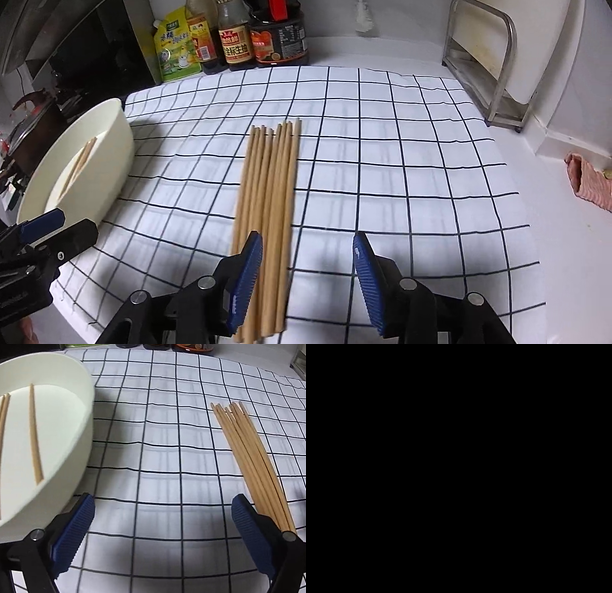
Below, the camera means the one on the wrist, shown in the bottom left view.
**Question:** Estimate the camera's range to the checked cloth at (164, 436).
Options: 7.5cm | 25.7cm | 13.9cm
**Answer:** 25.7cm

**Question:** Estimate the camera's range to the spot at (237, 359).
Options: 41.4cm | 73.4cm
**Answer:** 41.4cm

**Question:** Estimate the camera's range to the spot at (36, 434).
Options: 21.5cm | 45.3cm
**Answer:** 21.5cm

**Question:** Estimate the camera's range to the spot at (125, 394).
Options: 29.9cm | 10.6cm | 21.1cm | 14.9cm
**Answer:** 29.9cm

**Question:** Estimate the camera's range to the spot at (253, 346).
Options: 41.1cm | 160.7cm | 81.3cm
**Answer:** 41.1cm

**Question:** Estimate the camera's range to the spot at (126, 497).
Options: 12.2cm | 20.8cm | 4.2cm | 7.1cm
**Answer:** 20.8cm

